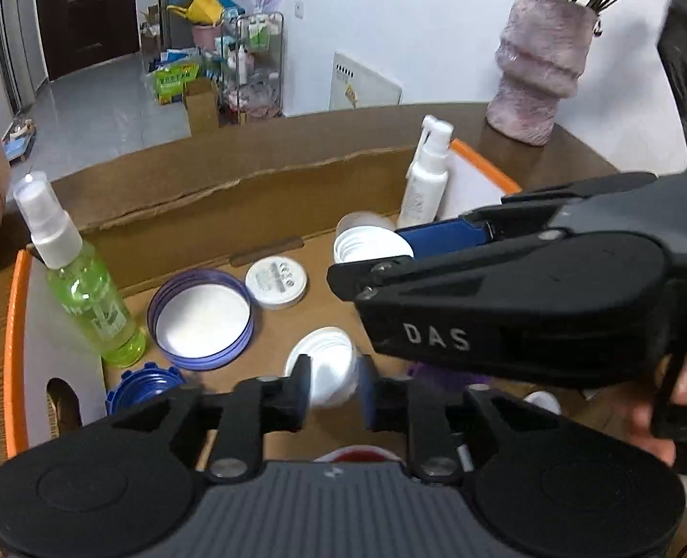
In the comparison between the blue cap @ (145, 386) and the small white lid @ (276, 283), the closer to the camera is the blue cap.
Looking through the camera, the purple lid @ (200, 319) is about 0.211 m away.
Weighing the vase @ (537, 78) against the green spray bottle @ (82, 290) for camera distance, the nearer is the green spray bottle.
Between the point at (107, 175) and the point at (475, 322), the lens is nearest to the point at (475, 322).
The vector from the small white lid @ (276, 283) to the point at (286, 82) has a length of 1.764 m.
As far as I can tell, the blurred small white cap @ (325, 369) is 0.153 m from the camera.
The point at (287, 436) lies at roughly 0.178 m from the camera.
